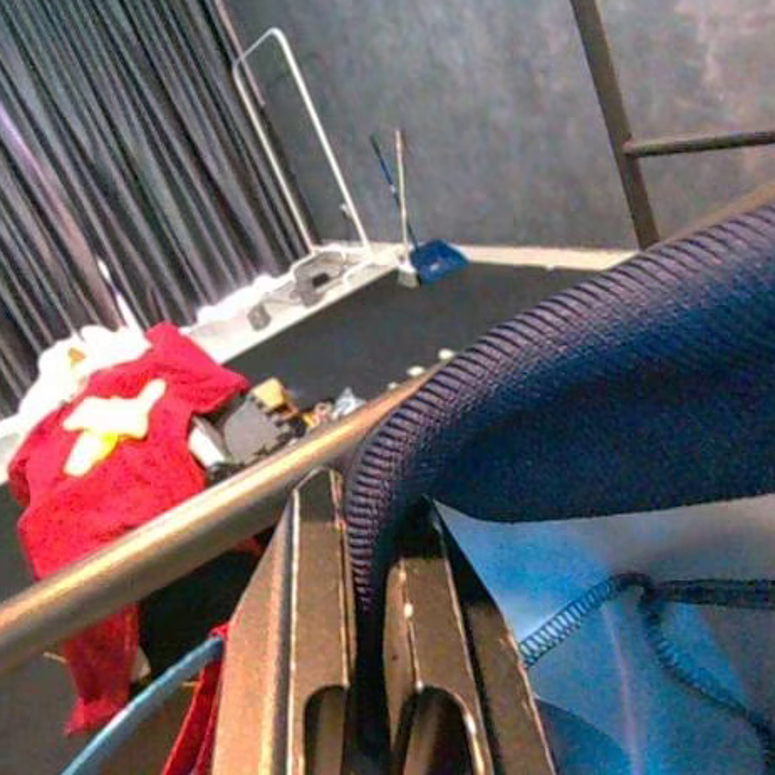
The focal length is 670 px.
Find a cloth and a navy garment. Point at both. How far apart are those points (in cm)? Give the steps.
Cloth: at (76, 514), depth ≈ 113.6 cm
Navy garment: at (670, 381), depth ≈ 6.9 cm
Gap across the image ≈ 48.3 cm
Depth gap = 113.6 - 6.9 = 106.7 cm
Distance = sqrt(gap across the image^2 + depth gap^2) = sqrt(48.3^2 + 106.7^2) = 117.1 cm
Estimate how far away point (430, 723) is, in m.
0.064
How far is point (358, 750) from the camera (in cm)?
7.4
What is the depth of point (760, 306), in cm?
6.1
